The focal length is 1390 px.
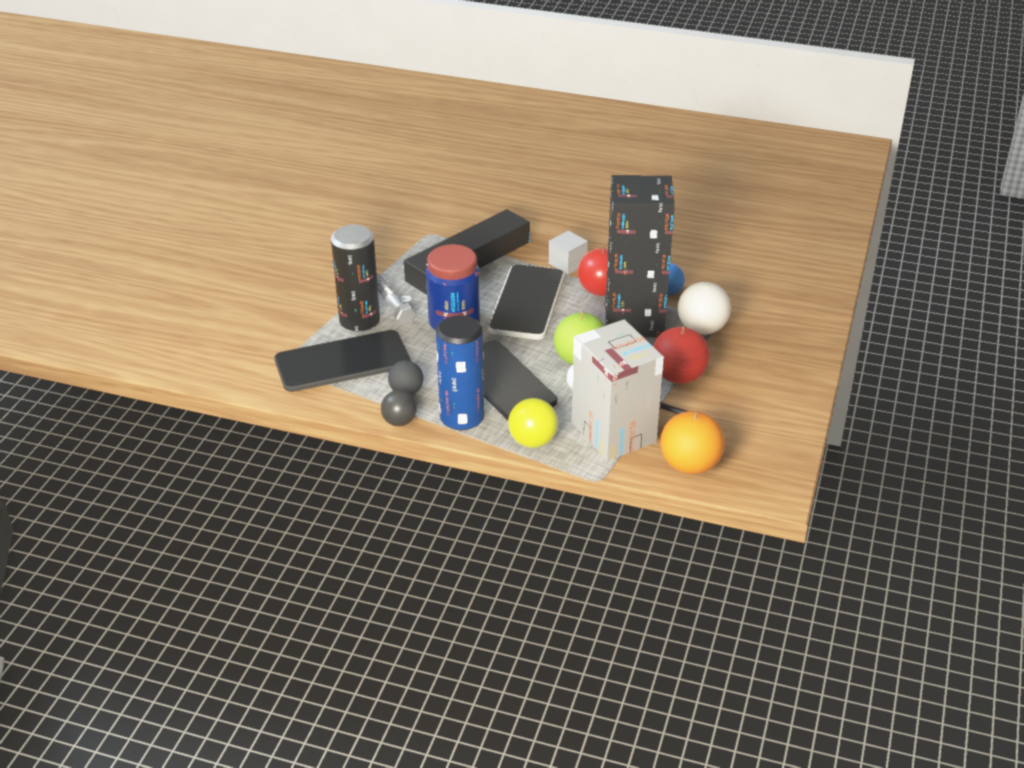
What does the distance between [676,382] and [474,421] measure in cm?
25.3

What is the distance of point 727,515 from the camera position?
1532 millimetres

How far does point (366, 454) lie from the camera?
255.9 centimetres

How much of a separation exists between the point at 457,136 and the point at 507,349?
0.574 meters

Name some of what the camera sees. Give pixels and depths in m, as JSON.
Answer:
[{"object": "can", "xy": [460, 372], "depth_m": 1.569}, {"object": "ball", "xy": [398, 408], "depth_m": 1.605}]

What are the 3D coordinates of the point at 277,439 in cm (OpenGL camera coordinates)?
(-43.8, -10.4, -259.3)

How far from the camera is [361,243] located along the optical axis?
5.574ft

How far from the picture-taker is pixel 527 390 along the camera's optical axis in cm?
167.3

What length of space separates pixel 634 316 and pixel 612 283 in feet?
0.190

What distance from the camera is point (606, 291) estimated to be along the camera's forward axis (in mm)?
1785

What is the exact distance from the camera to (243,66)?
2.385 m

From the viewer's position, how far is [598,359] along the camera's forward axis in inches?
60.08

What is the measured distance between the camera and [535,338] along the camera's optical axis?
1764 millimetres

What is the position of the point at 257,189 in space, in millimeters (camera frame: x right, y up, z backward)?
(-378, 289, -2063)

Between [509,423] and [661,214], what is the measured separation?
31.4cm

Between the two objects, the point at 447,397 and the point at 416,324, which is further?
the point at 416,324

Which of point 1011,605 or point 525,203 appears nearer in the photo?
point 525,203

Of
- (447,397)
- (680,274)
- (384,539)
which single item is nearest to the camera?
(447,397)
